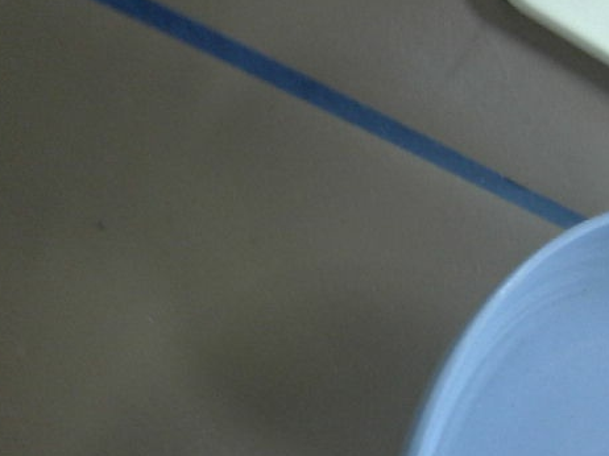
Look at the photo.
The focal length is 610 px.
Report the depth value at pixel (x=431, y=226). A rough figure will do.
Looks like 26 centimeters.
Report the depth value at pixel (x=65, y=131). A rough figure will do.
Looks like 23 centimeters.
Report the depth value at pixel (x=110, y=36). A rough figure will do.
Looks like 23 centimeters.
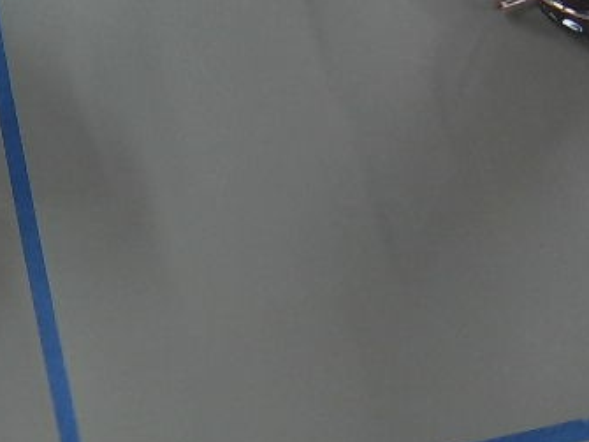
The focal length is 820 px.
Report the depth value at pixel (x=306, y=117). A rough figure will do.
Looks like 40 centimeters.
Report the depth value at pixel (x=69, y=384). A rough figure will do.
Looks like 40 centimeters.
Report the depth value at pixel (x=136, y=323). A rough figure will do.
Looks like 39 centimeters.
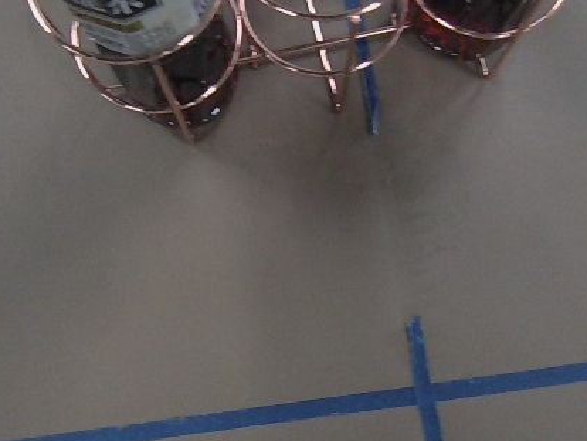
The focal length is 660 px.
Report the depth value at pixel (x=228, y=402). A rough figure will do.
Looks like 36 centimeters.
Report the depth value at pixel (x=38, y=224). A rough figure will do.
Looks like 38 centimeters.
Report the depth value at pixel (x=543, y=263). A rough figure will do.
Looks like 37 centimeters.
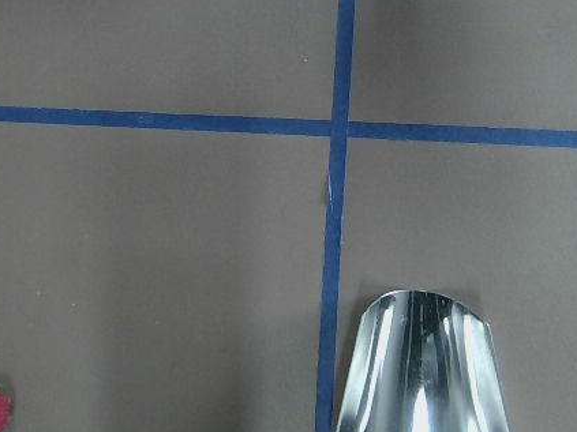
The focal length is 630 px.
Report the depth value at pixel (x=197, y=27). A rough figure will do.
Looks like 38 centimeters.
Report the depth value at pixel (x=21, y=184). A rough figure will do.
Looks like 39 centimeters.
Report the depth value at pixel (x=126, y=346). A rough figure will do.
Looks like 39 centimeters.
